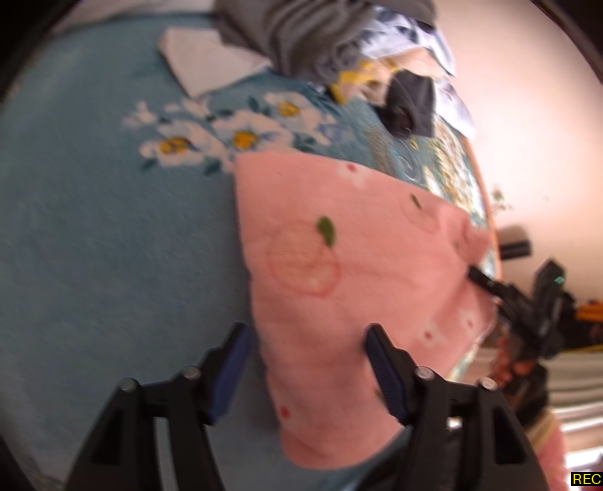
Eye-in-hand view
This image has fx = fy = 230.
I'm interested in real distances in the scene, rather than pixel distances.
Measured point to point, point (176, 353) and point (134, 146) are 0.17 metres apart.
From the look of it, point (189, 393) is 0.06 metres from the camera.
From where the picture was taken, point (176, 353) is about 0.14 metres away.
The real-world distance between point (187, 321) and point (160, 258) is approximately 0.05 metres.
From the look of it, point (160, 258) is 0.14 metres from the camera.
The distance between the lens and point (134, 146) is 0.14 metres.
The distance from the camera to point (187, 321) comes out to 0.15 metres.
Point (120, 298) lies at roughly 0.12 metres from the camera.
